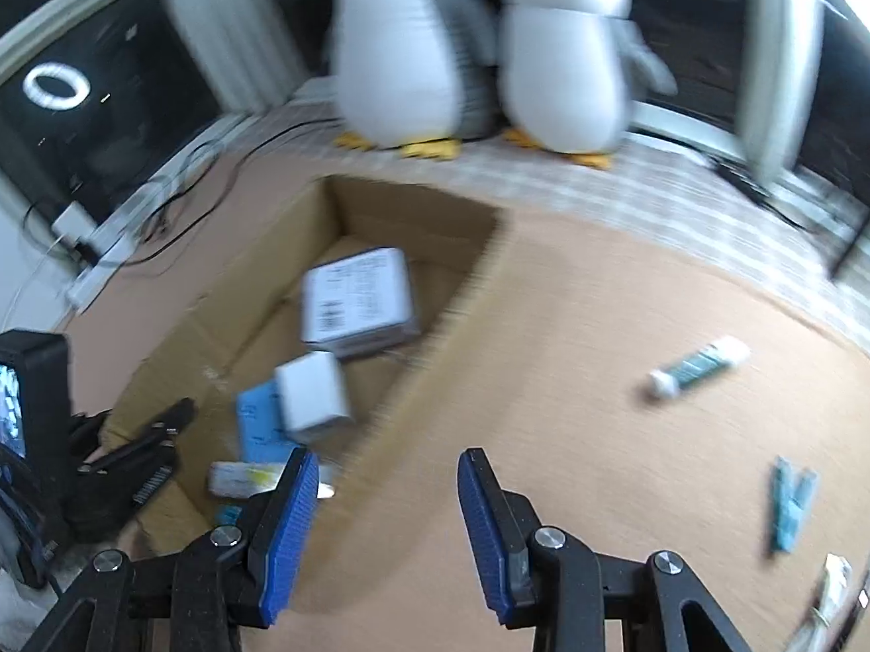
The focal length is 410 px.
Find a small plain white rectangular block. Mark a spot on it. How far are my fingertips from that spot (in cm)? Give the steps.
Where the fingertips would meet: pixel (390, 465), depth ≈ 12.9 cm
Small plain white rectangular block: pixel (312, 397), depth ≈ 24.1 cm
Forward = object depth - fingertip depth = 24.1 - 12.9 = 11.2 cm
Right of the fingertips ≈ -4.6 cm
Down from the fingertips ≈ -1.0 cm
Straight-line distance = sqrt(forward^2 + right^2 + down^2) = sqrt(11.2^2 + (-4.6)^2 + (-1.0)^2) = 12.1 cm
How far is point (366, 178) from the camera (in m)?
0.28
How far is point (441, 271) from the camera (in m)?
0.29
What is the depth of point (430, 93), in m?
0.33
